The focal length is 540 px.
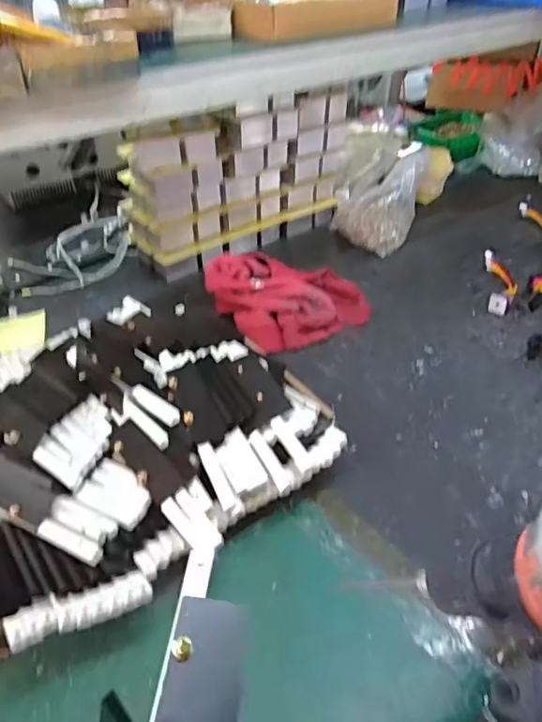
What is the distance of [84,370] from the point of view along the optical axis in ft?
2.23

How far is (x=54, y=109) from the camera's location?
61.6 centimetres

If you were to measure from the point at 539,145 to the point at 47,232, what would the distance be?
1252 mm

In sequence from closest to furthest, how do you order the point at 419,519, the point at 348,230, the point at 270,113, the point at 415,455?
the point at 419,519 → the point at 415,455 → the point at 270,113 → the point at 348,230

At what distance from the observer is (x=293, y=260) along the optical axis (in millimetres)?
1127

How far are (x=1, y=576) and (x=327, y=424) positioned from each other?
0.36 metres

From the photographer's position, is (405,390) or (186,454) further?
(405,390)

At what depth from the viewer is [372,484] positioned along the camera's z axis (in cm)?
64.0

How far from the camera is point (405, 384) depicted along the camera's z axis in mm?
791

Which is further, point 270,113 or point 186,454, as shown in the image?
point 270,113

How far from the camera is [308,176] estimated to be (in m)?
1.16

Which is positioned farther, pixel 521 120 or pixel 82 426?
pixel 521 120

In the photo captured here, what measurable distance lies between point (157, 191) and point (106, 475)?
55.5 cm

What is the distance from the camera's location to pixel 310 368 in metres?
0.82

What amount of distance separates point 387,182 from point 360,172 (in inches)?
2.92

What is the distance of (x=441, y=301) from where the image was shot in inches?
38.17

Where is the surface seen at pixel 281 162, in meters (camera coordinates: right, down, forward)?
(0.022, -0.398, 1.083)

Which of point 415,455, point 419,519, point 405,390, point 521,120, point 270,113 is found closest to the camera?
point 419,519

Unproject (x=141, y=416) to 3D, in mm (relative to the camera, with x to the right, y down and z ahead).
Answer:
(-148, 64, 616)

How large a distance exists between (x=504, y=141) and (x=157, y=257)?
1.06 meters

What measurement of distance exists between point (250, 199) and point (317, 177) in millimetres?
184

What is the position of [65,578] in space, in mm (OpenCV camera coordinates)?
(-181, 191, 475)

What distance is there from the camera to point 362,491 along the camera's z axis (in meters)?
0.63
